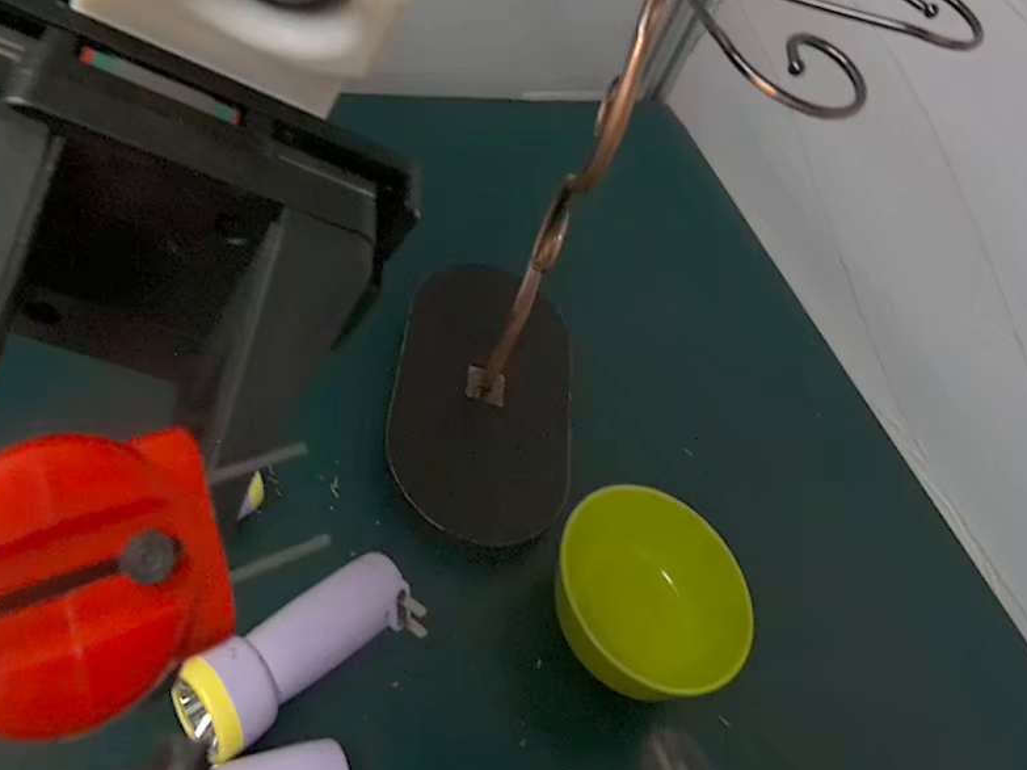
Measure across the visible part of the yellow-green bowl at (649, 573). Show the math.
Real size ~ 11.3 cm
Edges: (556, 593), (748, 593)
Size in pixels = 748 - 556 = 192 px
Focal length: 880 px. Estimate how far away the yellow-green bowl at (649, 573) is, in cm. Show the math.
Distance = focal length * real size / size in pixels = 880 * 11.3 / 192 = 51.8 cm
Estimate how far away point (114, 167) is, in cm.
16.0
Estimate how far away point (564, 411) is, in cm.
61.5
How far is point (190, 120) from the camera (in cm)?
16.7
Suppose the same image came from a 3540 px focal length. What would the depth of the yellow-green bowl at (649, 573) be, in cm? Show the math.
Distance = focal length * real size / size in pixels = 3540 * 11.3 / 192 = 208.3 cm
